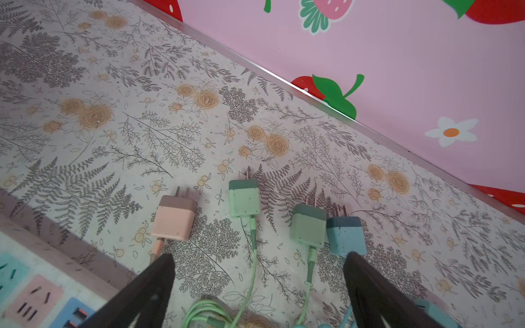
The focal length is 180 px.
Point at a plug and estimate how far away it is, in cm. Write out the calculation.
Location: (345, 233)
Endpoints: (327, 234), (362, 228)
Apparent size = √((362 - 327)² + (234 - 228)²) = 36 px
Actual size ≈ 4.6 cm
Distance = focal length · actual size / apparent size = 180 · 4.6 / 36 = 23.0 cm
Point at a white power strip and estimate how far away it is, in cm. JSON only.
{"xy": [41, 277], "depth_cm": 17.9}
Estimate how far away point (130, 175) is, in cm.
26.0
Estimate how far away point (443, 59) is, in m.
0.25
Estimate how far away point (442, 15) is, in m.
0.22
